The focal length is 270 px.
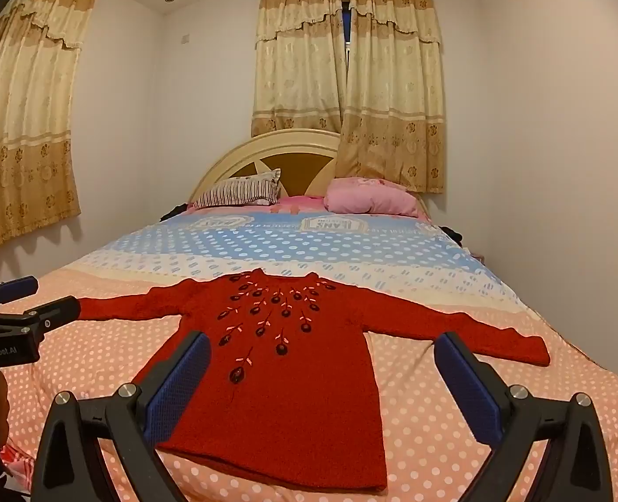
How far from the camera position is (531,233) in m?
1.323

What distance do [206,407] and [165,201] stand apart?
2.377 m

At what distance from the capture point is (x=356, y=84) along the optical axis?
1.674 meters

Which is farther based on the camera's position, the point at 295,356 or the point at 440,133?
the point at 440,133

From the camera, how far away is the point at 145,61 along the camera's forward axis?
5.572ft

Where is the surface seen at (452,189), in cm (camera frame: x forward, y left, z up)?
(185.5, -110.7, 48.4)

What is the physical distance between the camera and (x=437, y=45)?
4.790 ft

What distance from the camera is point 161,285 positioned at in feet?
2.100

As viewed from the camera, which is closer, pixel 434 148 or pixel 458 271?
pixel 458 271

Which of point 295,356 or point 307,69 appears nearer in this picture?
point 295,356

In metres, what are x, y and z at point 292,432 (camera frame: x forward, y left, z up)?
(0.258, 0.021, -0.205)

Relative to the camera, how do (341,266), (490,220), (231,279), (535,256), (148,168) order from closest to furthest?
(231,279) → (341,266) → (535,256) → (490,220) → (148,168)

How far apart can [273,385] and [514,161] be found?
202.7cm

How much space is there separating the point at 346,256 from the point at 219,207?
120.7 centimetres

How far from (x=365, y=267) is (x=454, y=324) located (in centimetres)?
33.1

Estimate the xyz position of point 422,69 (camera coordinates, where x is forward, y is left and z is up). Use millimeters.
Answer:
(1554, -822, 1353)

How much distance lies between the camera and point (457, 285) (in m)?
0.636

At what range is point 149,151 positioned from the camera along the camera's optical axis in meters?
2.092

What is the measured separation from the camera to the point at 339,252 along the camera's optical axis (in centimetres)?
89.2

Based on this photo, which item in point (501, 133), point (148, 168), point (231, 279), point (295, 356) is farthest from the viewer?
point (148, 168)

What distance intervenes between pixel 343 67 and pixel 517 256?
1858mm

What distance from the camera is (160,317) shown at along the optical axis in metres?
0.503

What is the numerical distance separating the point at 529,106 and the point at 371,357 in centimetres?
185.9
